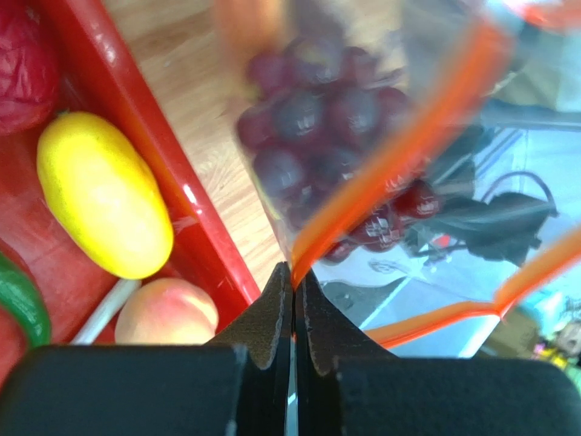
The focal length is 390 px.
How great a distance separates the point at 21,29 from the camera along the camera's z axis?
0.560 feet

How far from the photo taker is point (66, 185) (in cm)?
20.2

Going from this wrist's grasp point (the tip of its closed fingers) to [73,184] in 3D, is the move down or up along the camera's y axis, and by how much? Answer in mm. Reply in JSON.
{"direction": "up", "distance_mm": 37}

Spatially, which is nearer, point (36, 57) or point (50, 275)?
point (36, 57)

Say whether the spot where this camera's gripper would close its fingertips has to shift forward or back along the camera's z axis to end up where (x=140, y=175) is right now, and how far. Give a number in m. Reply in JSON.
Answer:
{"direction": "forward", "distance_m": 0.070}

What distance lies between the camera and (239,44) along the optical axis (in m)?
0.301

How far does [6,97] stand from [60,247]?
120 millimetres

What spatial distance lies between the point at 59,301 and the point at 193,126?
0.157 meters

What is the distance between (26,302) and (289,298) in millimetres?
211

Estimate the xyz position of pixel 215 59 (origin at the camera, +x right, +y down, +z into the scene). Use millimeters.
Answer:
(-56, -119, 297)

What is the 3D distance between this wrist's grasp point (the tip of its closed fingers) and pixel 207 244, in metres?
0.123

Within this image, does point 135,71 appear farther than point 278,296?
Yes

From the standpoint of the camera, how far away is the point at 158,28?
10.39 inches

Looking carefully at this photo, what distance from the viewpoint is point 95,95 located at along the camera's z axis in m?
0.219

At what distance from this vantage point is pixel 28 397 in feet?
0.101

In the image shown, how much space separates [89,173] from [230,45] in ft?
0.518

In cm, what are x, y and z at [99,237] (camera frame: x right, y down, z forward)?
(-10.6, 1.1, 22.0)

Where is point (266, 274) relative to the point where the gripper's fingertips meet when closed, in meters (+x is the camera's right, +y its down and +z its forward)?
(-0.026, 0.038, 0.256)

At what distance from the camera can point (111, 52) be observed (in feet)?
0.594

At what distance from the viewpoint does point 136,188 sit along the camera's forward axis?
0.219 meters

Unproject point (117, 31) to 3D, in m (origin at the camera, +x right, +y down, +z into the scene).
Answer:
(-0.079, -0.086, 0.181)

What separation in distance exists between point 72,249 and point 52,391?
269 mm

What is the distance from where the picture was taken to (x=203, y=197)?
0.775 feet

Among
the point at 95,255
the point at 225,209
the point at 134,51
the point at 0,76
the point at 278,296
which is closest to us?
the point at 278,296

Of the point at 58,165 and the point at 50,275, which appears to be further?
the point at 50,275

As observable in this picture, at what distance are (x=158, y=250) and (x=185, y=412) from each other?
22.9 cm

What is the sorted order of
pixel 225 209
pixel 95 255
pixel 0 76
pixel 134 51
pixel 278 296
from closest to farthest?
pixel 278 296 < pixel 0 76 < pixel 95 255 < pixel 134 51 < pixel 225 209
